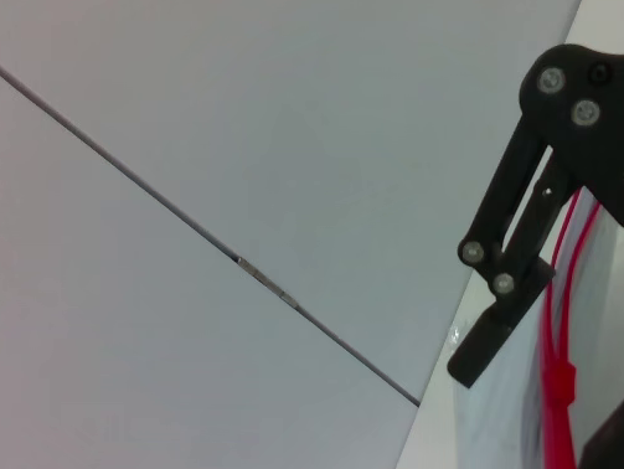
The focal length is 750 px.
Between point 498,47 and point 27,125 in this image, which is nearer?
point 27,125

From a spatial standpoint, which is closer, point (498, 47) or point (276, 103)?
point (276, 103)

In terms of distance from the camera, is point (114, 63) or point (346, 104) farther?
point (346, 104)

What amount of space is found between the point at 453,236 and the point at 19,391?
27.6 cm

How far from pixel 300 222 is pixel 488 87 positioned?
0.186 metres

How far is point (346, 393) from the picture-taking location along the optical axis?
422 millimetres

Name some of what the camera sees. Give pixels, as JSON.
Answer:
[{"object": "zipper", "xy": [558, 376]}]

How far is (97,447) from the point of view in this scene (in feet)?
1.101

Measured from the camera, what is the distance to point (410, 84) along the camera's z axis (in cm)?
46.0

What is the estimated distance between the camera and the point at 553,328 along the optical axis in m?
0.413

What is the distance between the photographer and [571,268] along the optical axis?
424 millimetres

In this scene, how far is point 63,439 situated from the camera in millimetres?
328

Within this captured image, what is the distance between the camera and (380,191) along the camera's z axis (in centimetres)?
44.2

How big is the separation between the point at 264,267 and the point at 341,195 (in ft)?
0.214

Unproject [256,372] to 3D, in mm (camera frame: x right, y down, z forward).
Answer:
(-28, 71, 386)

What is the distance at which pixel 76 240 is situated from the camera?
33.3 centimetres

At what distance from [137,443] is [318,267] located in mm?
131

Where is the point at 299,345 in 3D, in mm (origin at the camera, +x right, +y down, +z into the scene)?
(-7, 59, 403)
